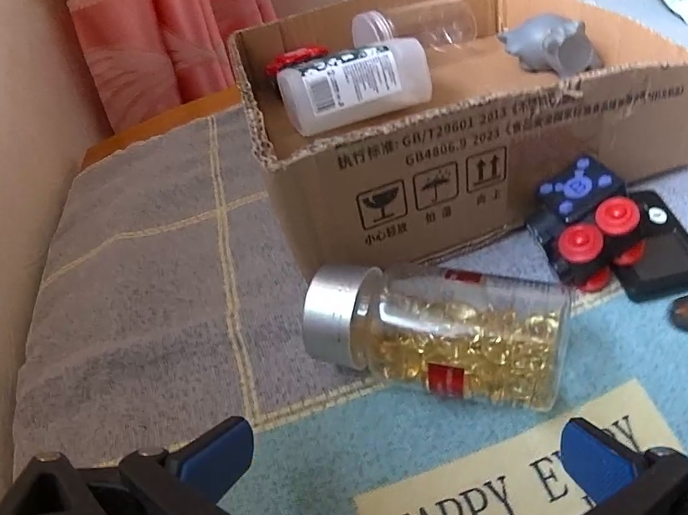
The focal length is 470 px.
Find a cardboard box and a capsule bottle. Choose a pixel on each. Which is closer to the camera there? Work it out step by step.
Cardboard box: pixel (539, 163), depth ≈ 20.5 cm
Capsule bottle: pixel (450, 337), depth ≈ 15.5 cm
Depths: 15.5 < 20.5
Answer: capsule bottle
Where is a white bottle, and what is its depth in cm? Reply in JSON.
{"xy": [352, 83], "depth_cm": 24.8}
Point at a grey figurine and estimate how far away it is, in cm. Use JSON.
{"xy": [551, 42], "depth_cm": 26.3}
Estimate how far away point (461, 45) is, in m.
0.374
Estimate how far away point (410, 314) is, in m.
0.159
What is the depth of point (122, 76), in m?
0.414
